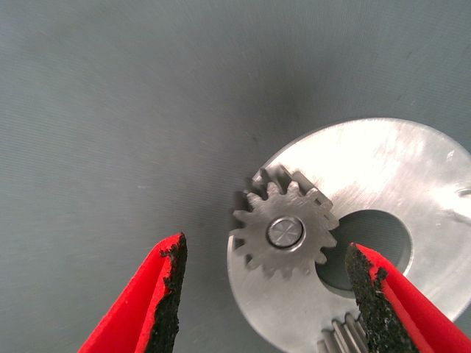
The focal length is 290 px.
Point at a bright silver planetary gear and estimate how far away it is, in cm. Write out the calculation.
Location: (283, 235)
Endpoints: (248, 204), (326, 259)
Apparent size = sqrt((326 - 248)**2 + (259 - 204)**2) = 95 px
Physical size ~ 4.5 cm
Depth = focal length * physical size / apparent size = 290 * 4.5 / 95 = 13.7 cm
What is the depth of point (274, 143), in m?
0.13
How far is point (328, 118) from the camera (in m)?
0.13
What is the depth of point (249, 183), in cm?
13.6
